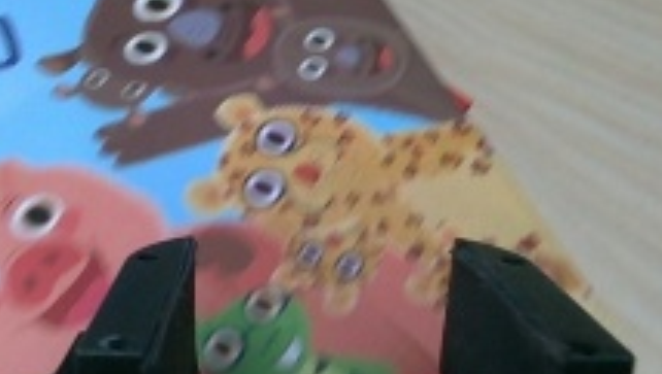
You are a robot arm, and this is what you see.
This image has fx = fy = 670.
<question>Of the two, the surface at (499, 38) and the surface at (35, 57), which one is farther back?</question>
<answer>the surface at (499, 38)</answer>
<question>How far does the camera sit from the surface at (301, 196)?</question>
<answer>0.139 metres</answer>
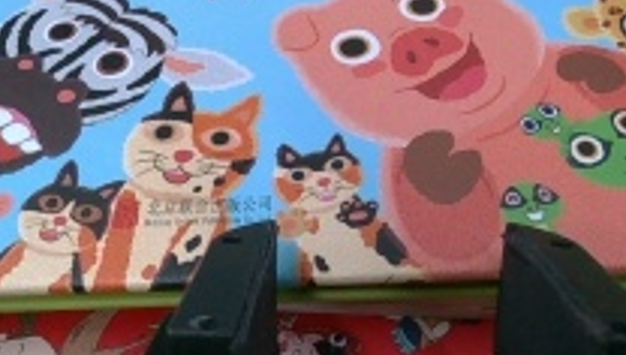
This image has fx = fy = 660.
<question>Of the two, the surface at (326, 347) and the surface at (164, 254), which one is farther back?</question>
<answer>the surface at (326, 347)</answer>
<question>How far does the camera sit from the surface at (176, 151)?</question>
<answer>0.105 metres</answer>
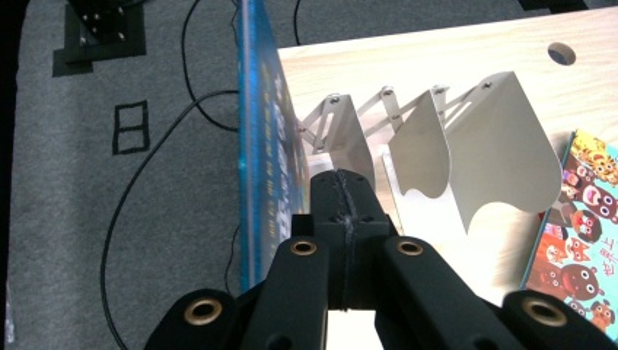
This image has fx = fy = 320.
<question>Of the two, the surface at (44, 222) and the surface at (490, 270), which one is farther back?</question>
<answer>the surface at (44, 222)</answer>
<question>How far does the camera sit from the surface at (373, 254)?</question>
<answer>0.086 metres</answer>
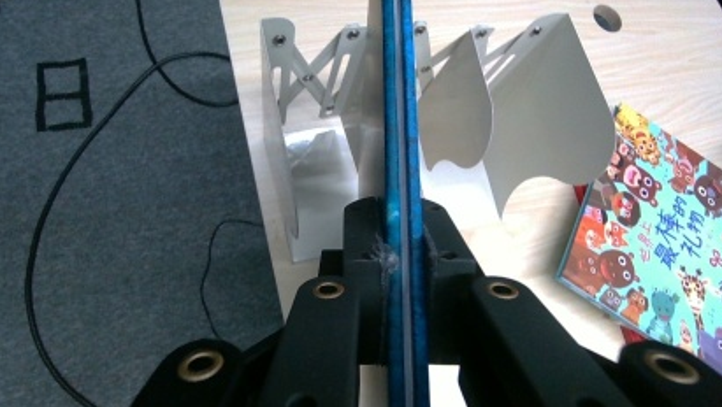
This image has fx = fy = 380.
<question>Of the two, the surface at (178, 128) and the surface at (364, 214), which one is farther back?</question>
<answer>the surface at (178, 128)</answer>
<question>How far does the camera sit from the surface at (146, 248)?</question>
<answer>0.946 metres</answer>
